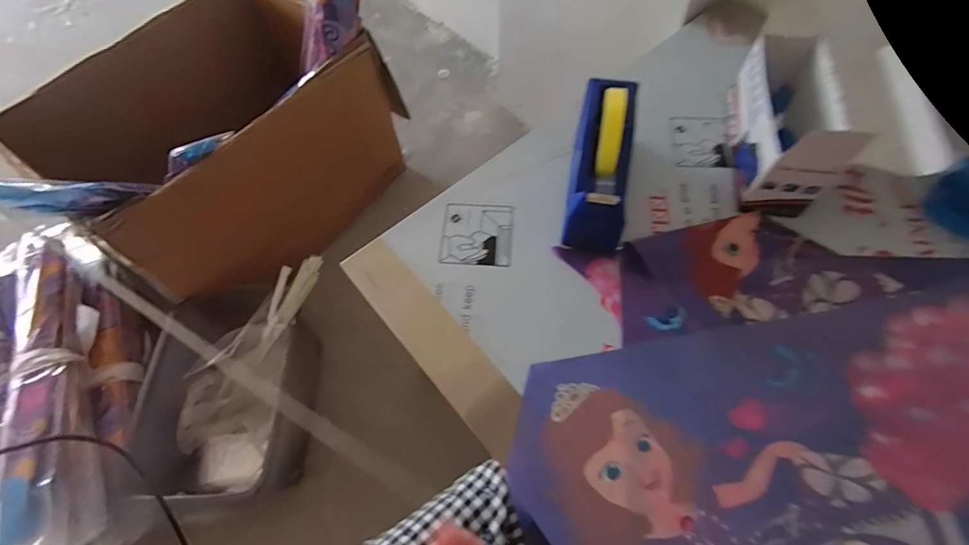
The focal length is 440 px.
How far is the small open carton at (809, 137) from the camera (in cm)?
56.6
